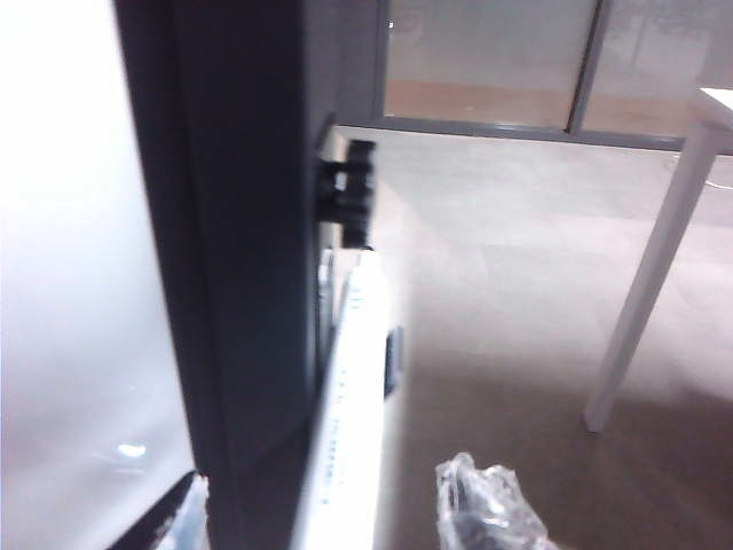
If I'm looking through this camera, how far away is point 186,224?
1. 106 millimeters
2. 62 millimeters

1

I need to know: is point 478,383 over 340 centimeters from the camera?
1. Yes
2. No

2

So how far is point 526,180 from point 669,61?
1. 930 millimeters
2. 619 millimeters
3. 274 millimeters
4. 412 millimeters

1

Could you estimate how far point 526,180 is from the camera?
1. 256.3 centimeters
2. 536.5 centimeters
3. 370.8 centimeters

1

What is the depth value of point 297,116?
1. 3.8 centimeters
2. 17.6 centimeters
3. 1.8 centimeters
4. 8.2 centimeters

4

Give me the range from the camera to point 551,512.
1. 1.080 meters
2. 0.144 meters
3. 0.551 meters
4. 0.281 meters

1

